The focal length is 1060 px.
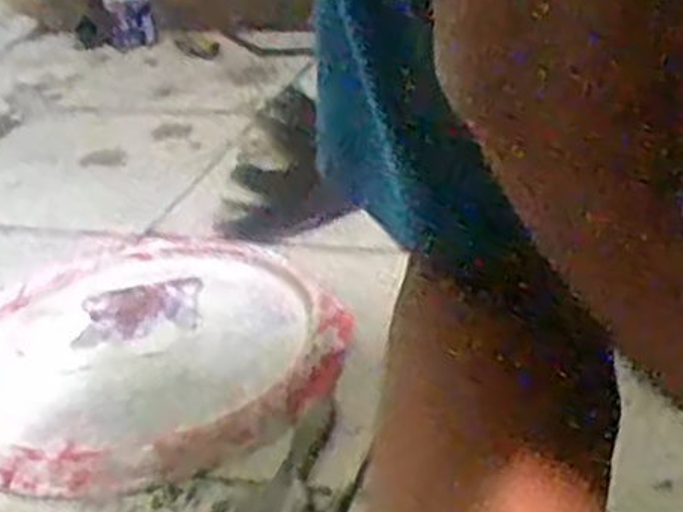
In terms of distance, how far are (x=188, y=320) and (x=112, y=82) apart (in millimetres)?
624

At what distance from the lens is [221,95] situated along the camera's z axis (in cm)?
130.1

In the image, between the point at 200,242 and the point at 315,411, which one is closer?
the point at 315,411

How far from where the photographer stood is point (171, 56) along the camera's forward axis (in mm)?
1405

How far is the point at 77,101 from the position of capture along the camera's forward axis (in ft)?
4.349

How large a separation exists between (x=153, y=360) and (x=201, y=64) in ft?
2.170

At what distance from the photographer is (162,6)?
58.70 inches

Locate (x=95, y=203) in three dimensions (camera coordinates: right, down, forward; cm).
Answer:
(-24.6, -5.3, 106.7)

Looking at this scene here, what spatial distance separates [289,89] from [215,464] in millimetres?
704

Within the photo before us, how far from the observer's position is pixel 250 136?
1170 millimetres

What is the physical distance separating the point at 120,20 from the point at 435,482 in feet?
4.106

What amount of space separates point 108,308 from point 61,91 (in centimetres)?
58.5

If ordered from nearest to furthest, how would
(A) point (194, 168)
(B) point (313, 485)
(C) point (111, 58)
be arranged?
(B) point (313, 485) < (A) point (194, 168) < (C) point (111, 58)

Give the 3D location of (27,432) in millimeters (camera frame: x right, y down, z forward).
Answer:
(-209, 118, 712)

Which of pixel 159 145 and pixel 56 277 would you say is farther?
pixel 159 145

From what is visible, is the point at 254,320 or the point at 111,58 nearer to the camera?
the point at 254,320

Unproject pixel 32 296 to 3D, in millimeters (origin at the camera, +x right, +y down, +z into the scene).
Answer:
(-259, 34, 894)

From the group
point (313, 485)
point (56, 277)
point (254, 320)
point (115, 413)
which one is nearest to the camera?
point (313, 485)

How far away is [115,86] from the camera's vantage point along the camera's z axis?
1361 mm

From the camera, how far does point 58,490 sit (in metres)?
0.685

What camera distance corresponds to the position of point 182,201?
1.056 meters

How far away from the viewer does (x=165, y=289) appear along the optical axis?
2.922ft

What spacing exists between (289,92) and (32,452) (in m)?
0.706
